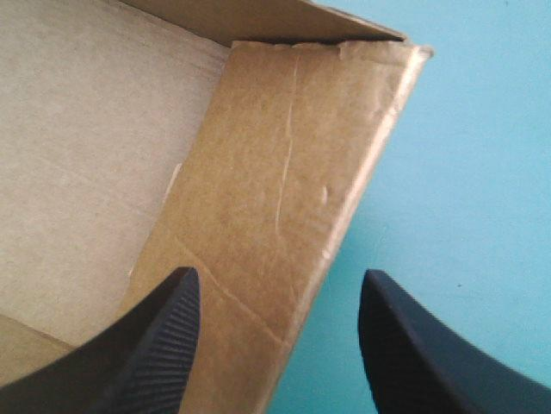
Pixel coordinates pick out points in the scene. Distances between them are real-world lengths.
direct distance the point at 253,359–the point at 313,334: 99 millimetres
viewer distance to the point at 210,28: 191 millimetres
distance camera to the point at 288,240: 126 millimetres
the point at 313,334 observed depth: 217 millimetres
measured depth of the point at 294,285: 120 millimetres
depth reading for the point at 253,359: 125 millimetres
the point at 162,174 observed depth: 219 millimetres
